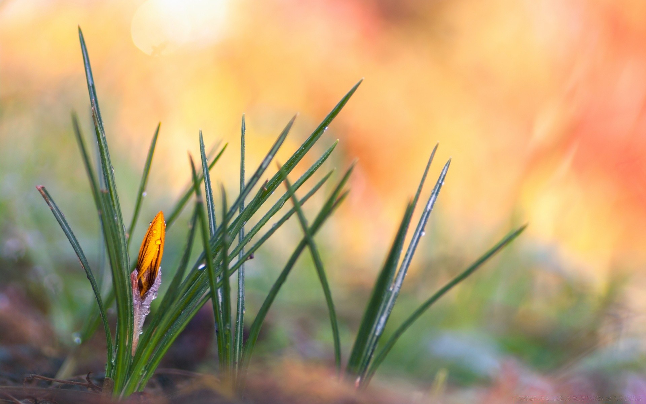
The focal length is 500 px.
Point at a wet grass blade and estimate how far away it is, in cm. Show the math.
Position in the image: (112, 236)
Opposite edges: (79, 30), (120, 389)
Apparent size = √((120 − 79)² + (389 − 30)²) = 361 px
True size ≈ 9.5 cm
Depth = focal length × true size / apparent size = 500 × 9.5 / 361 = 13.2 cm
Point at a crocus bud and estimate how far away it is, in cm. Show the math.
Position in the image: (146, 274)
Opposite edges: (132, 354), (159, 212)
Apparent size = √((159 − 132)² + (354 − 212)²) = 145 px
True size ≈ 4.0 cm
Depth = focal length × true size / apparent size = 500 × 4.0 / 145 = 13.8 cm
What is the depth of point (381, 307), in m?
0.146
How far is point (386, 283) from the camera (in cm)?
14.5
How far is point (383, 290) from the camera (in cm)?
14.5
